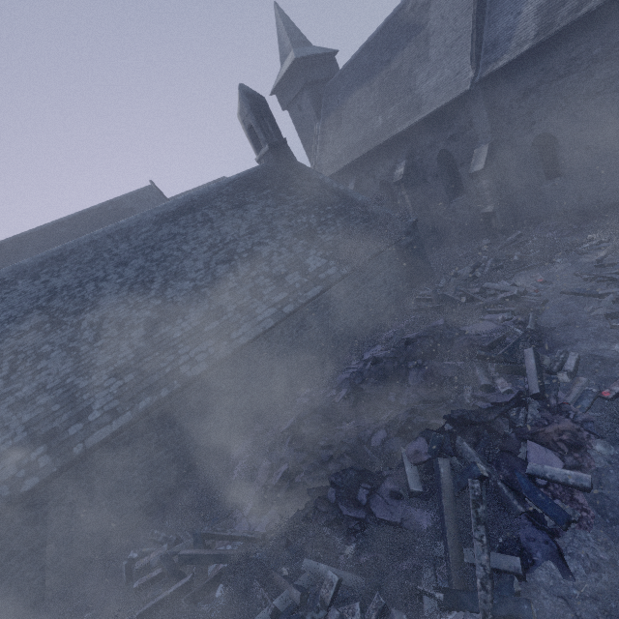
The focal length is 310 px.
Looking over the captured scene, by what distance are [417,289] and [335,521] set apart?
10.7 m

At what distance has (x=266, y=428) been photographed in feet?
34.2

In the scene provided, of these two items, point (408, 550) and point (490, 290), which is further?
point (490, 290)

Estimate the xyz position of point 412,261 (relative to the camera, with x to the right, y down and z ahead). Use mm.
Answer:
(4779, -2221, 14359)

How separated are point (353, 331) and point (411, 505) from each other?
26.4 feet

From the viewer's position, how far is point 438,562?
479 cm

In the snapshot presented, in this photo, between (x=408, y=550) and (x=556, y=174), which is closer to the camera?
(x=408, y=550)

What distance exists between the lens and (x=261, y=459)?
355 inches

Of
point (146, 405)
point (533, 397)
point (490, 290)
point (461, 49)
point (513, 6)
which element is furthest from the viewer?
point (461, 49)

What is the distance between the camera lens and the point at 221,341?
1053 centimetres

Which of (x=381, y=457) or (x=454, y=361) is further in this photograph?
(x=454, y=361)

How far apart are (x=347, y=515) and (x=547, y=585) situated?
303 centimetres

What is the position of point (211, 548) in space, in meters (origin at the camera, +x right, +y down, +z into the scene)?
(-2.27, 5.55, 7.17)

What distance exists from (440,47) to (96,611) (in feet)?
77.7

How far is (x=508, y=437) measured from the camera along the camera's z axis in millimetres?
5984

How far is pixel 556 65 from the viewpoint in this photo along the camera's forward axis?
11359 millimetres

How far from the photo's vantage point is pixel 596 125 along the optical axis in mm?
11414

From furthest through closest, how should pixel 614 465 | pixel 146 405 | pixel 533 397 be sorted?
pixel 146 405, pixel 533 397, pixel 614 465

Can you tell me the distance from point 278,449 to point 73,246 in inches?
481

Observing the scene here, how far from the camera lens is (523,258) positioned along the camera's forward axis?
492 inches

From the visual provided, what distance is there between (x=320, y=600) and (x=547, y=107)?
673 inches

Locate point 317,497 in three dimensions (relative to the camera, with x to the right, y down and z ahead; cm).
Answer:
(17, 390, 642)

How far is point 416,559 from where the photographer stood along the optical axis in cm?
482
